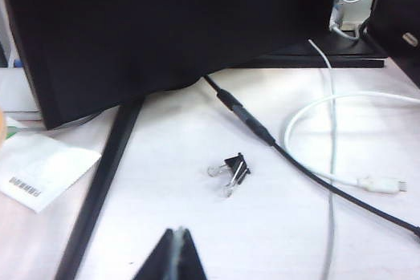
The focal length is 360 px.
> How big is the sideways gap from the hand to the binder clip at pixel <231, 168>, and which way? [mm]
Right 22 mm
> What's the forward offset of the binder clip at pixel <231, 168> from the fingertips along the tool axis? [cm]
17.4 cm
